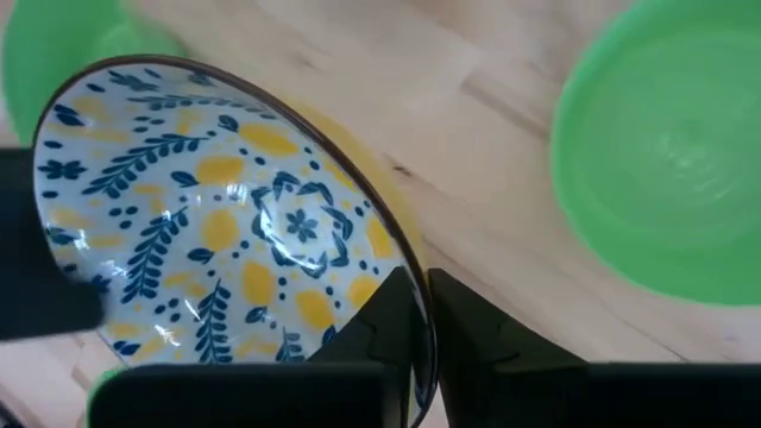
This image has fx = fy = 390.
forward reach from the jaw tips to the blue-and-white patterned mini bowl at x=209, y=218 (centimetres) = 3.5
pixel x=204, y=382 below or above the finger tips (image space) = below
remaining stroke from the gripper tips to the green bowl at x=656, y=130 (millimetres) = 82
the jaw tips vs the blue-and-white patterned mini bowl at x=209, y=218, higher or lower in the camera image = lower
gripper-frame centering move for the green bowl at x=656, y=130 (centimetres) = right: 11.4, then up: 3.2
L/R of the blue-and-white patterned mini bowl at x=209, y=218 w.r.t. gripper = left
